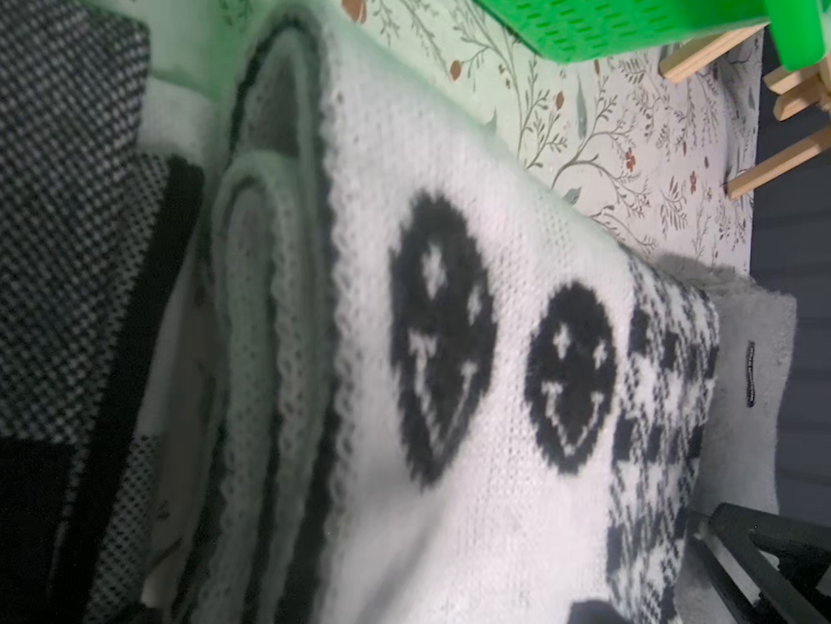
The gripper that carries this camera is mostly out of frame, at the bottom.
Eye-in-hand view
- up or down, tool frame, gripper line to the scarf @ [411, 526], how far
Measure in centimeters.
- 1.1 centimetres up
- What is the depth value of the scarf @ [411, 526] in centimeters?
- 10.3 centimetres
- Check whether the scarf @ [411, 526] lies right of the TCP.
- yes
